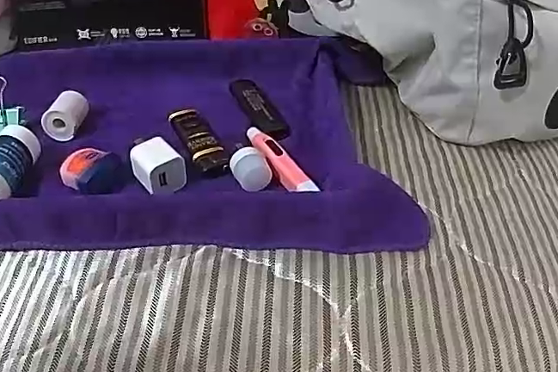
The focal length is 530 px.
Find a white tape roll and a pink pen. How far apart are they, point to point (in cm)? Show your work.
White tape roll: pixel (70, 108), depth ~ 38.2 cm
Pink pen: pixel (289, 167), depth ~ 34.1 cm
Difference in the image plane ~ 17.2 cm
Depth difference = 38.2 - 34.1 = 4.1 cm
Straight-line distance = sqrt(difference in the image plane**2 + depth difference**2) = sqrt(17.2**2 + 4.1**2) = 17.7 cm
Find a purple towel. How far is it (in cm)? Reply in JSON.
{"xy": [131, 85], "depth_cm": 44.2}
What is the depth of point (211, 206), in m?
0.30
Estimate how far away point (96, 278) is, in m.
0.31
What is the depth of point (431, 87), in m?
0.37
